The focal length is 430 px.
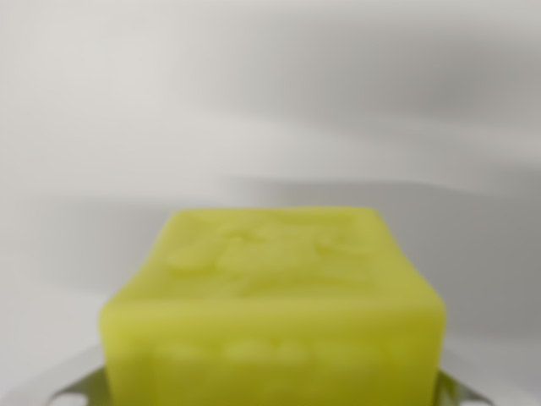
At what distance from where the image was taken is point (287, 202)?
0.529ft

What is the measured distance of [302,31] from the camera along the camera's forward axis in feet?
0.474

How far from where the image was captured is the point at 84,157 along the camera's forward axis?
6.16 inches

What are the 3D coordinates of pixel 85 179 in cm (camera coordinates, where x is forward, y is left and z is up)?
(15.9, 7.1, 0.9)

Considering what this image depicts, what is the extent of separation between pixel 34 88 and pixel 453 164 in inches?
5.96

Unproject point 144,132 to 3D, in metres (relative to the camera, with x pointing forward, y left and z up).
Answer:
(0.154, 0.047, 0.026)

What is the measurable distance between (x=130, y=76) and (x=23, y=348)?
4.80 inches

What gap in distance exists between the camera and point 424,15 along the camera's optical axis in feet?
0.470

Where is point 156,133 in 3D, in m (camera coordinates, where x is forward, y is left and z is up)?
(0.154, 0.043, 0.026)

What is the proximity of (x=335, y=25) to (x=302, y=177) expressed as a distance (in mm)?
53

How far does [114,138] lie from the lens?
0.155 metres

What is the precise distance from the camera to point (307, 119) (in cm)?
15.3

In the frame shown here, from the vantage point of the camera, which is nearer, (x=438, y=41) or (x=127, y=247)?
(x=438, y=41)

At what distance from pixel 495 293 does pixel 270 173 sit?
0.103 m

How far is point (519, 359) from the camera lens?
182mm

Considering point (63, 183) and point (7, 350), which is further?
point (7, 350)

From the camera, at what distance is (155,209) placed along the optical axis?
0.533 ft

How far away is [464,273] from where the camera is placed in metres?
0.170

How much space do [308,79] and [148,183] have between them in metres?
0.069

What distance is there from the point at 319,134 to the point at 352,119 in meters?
0.012
